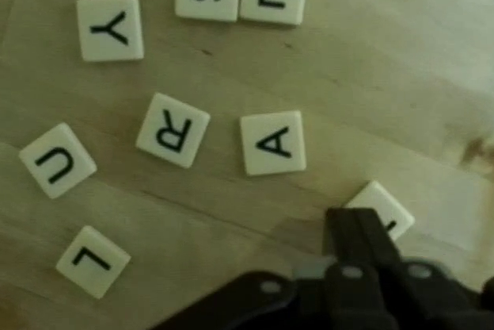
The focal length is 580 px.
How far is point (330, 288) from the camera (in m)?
0.121
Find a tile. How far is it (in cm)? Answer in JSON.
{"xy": [58, 159], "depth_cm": 18.5}
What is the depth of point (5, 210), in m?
0.194
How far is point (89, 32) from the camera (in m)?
0.176
